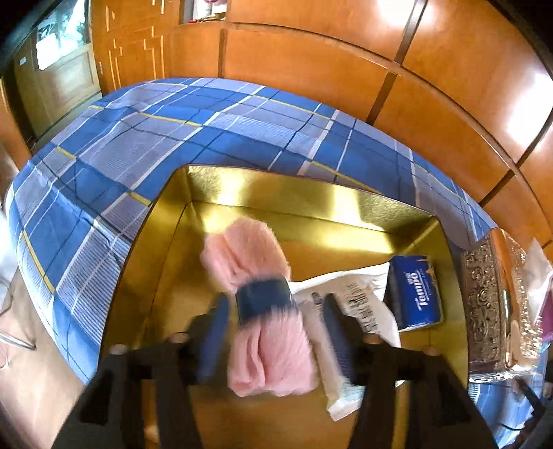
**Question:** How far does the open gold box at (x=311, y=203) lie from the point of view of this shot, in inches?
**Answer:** 7.9

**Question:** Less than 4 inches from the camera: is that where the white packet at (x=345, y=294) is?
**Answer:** No

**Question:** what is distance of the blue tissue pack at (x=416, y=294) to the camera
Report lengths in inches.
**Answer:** 6.3

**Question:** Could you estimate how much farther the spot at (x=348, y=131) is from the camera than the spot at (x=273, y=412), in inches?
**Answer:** 8.2

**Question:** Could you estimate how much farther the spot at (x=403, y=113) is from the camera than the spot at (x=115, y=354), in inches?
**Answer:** 10.7

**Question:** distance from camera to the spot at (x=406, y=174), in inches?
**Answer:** 11.8

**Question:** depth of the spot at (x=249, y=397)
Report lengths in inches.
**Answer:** 5.0

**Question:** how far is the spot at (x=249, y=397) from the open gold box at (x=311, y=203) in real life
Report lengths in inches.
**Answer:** 7.0

